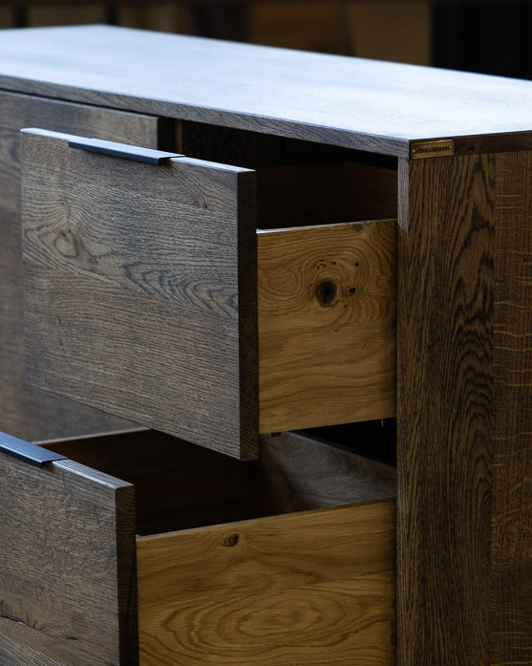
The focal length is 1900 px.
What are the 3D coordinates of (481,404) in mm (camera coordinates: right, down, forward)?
(198, 66, 1752)

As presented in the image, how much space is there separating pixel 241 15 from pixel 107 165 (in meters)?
2.25

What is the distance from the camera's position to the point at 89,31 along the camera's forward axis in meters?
2.70

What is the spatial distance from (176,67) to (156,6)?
1992 millimetres

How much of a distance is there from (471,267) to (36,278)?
0.46 meters

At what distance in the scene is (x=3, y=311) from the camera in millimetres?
2312

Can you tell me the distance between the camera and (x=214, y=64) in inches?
88.5

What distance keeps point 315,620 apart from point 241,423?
0.70 ft

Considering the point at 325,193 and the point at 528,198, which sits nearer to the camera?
the point at 528,198

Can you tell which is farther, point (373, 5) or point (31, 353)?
point (373, 5)

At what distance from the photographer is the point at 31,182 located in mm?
1918

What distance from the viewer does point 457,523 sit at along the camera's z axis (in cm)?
176

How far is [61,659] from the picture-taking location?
5.71ft

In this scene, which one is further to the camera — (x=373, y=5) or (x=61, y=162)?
(x=373, y=5)

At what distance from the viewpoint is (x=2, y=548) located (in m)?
1.81

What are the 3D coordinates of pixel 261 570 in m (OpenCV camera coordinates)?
(0.00, 0.21, 1.70)

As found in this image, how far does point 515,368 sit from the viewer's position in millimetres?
1765

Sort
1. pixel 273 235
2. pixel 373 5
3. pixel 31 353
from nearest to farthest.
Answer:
pixel 273 235
pixel 31 353
pixel 373 5

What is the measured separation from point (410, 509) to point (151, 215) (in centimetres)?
36

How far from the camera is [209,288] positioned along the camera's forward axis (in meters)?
1.67

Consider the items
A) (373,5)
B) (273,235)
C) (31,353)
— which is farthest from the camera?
(373,5)

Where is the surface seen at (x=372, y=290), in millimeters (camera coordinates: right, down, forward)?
(95, -38, 1701)

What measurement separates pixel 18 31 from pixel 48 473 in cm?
113
